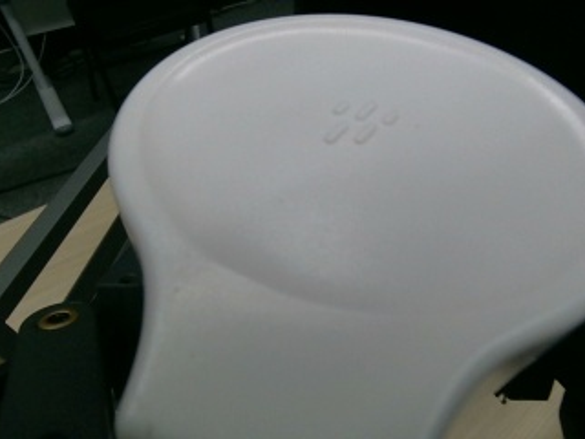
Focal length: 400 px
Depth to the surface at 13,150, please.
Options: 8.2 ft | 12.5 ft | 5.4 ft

5.4 ft

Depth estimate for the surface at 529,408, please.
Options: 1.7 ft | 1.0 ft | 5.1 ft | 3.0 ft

1.0 ft

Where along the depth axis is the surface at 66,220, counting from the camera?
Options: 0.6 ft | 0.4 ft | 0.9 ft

0.6 ft

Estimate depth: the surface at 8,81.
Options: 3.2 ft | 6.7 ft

6.7 ft

